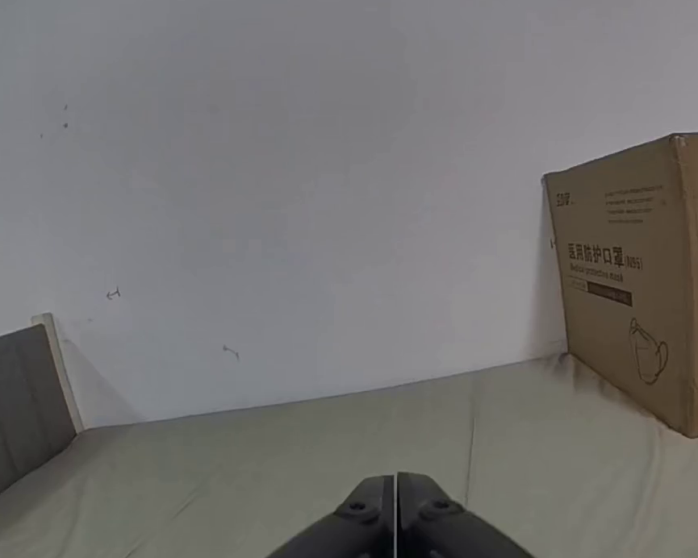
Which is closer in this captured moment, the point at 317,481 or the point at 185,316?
the point at 317,481

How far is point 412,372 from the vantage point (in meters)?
1.206

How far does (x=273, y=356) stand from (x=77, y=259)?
679 millimetres

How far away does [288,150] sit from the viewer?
117.4 centimetres

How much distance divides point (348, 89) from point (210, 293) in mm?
662

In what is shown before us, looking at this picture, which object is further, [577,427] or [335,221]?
[335,221]

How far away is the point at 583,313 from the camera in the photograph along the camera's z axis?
1030 millimetres

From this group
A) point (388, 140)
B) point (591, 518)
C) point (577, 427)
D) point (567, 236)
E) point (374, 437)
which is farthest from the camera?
point (388, 140)

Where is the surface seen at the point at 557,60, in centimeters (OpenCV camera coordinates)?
(56.5, -61.6, 109.1)

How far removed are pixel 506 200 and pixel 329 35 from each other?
0.654 m

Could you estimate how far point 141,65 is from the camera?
1178 mm

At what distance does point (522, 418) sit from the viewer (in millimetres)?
830

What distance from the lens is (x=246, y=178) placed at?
1.189m

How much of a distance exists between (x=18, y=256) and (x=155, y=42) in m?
0.800

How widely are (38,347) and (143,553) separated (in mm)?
857

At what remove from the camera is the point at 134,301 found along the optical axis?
1.243m

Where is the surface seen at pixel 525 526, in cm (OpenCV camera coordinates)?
(22.5, 32.3, 50.9)

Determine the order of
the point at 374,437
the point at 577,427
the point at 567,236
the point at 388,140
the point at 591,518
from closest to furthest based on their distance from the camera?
1. the point at 591,518
2. the point at 577,427
3. the point at 374,437
4. the point at 567,236
5. the point at 388,140

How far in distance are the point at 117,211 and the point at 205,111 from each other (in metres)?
0.382

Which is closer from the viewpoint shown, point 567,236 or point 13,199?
point 567,236

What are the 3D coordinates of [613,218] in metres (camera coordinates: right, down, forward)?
(0.517, -0.122, 0.794)

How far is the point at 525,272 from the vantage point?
1.166 metres

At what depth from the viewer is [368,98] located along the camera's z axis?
1.146m
